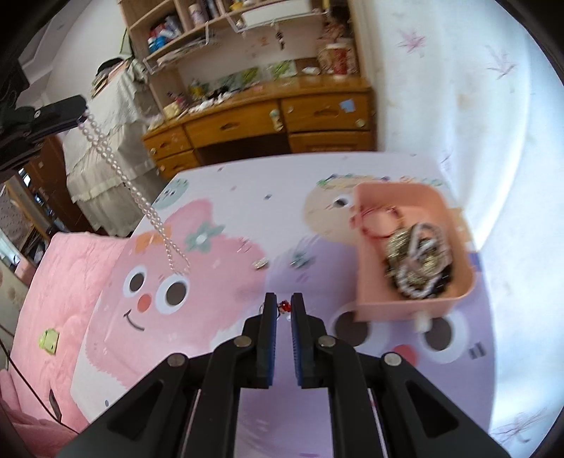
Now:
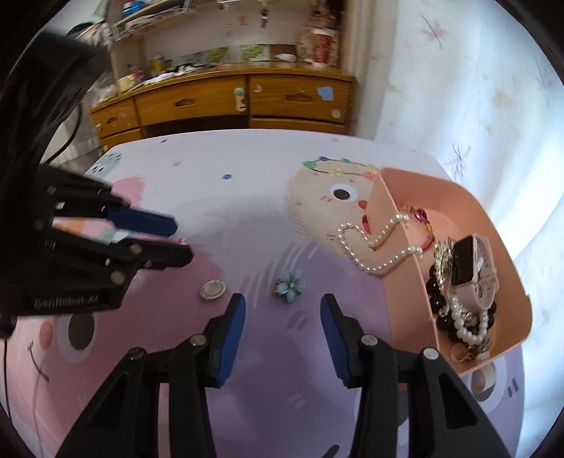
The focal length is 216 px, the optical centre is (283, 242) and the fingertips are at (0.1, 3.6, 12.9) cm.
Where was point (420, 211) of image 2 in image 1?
[394, 209]
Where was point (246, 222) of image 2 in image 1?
[279, 225]
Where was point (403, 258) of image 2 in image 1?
[372, 243]
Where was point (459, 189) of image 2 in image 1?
[428, 188]
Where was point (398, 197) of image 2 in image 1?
[380, 200]
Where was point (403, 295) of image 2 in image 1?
[368, 266]
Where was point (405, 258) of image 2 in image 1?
[373, 243]
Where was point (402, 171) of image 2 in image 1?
[376, 183]
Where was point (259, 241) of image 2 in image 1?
[286, 236]
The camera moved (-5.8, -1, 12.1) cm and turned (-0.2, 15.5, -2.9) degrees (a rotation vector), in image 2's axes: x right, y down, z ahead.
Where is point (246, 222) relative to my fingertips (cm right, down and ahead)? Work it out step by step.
In image 1: (279, 225)
Lens distortion: small
With the camera's turn undone = (279, 225) rotated by (0.2, -15.5, 2.9) degrees = (220, 222)
Disparity in x = 220 − 246 = -26 px
Pixels from centre = 220 − 283 = -63 px
Depth = (focal length × move right − pixels from centre × move ahead) / disparity = (216 × (-5.8) − (-63) × 12.1) / (-26) = (-1252.8 − (-762.3)) / (-26) = -490.5 / (-26) = 18.9 cm
Right of the camera = (x − centre x) × depth / focal length = (246 − 283) × 18.9 / 216 = -3.2 cm
Down from the camera = (y − centre y) × depth / focal length = (222 − 242) × 18.9 / 216 = -1.8 cm
Offset = (right, down, depth) − fingertips = (-3.2, -1.8, 18.9) − (0.1, 3.6, 12.9) = (-3.3, -5.4, 6.0) cm
Between the fingers? no
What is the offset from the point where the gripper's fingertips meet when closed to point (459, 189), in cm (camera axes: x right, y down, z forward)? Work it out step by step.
In image 1: (428, 188)
Lens distortion: too large to triangulate
Estimated depth ≈ 17.2 cm
Right of the camera ≈ 19.2 cm
Down from the camera ≈ -5.8 cm
Offset = (right, down, depth) − fingertips = (19.2, -5.8, 17.2) − (0.1, 3.6, 12.9) = (19.1, -9.4, 4.3) cm
Between the fingers? no
